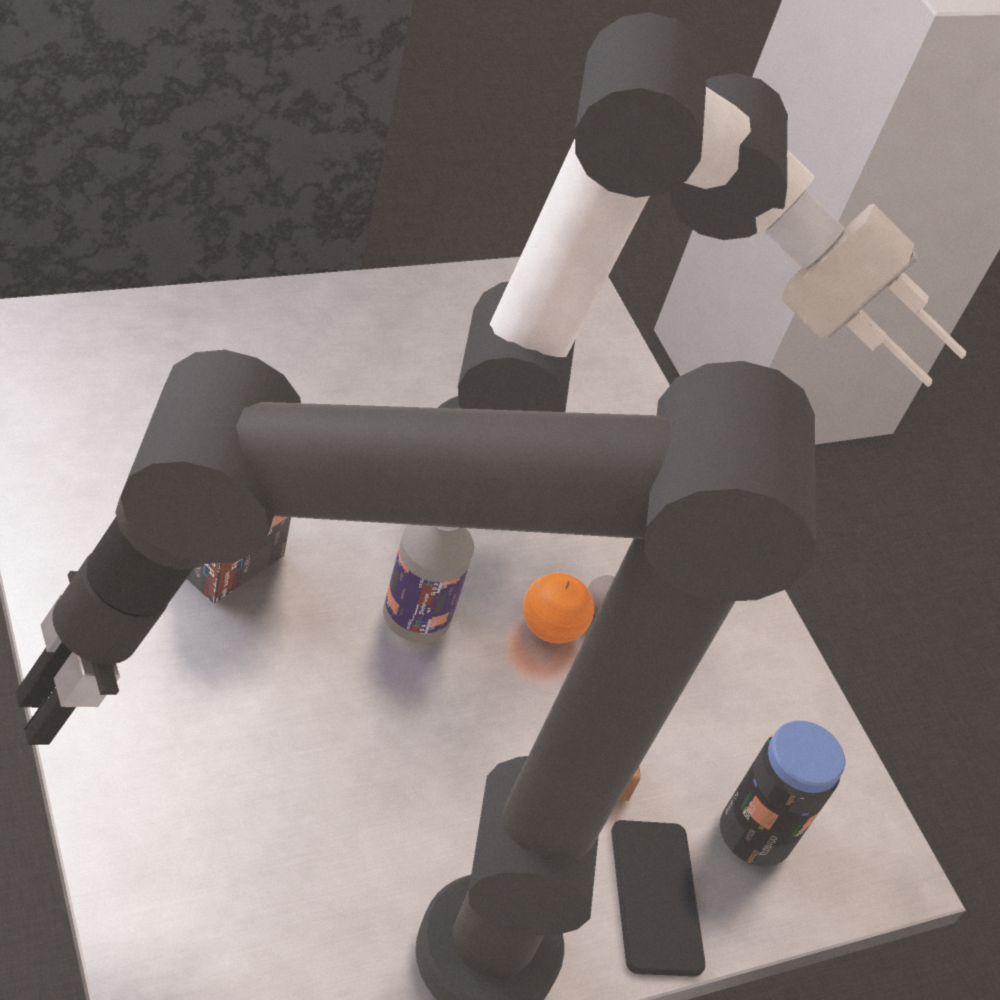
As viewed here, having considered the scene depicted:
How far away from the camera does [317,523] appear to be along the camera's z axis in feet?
5.263

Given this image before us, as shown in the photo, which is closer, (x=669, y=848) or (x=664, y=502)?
(x=664, y=502)

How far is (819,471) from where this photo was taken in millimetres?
3072

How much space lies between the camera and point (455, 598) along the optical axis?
1.505 m

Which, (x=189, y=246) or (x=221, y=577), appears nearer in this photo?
(x=221, y=577)

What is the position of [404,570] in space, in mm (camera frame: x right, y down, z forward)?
(-87, 65, 1475)

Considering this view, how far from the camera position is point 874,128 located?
249.8 centimetres

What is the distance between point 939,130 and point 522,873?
5.789 feet

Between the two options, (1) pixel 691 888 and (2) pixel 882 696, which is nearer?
(1) pixel 691 888

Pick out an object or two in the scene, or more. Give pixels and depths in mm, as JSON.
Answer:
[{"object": "phone", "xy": [657, 899], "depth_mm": 1400}]

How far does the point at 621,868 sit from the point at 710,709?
0.212 m

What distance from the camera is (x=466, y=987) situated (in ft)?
4.200

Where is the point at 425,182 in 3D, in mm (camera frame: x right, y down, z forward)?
(-157, -669, 3393)

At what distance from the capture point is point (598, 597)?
1575 mm

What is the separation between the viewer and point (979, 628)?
113.93 inches

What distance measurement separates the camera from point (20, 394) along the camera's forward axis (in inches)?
64.23

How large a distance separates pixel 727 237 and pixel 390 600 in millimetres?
467

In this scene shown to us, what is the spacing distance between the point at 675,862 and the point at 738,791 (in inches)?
3.31
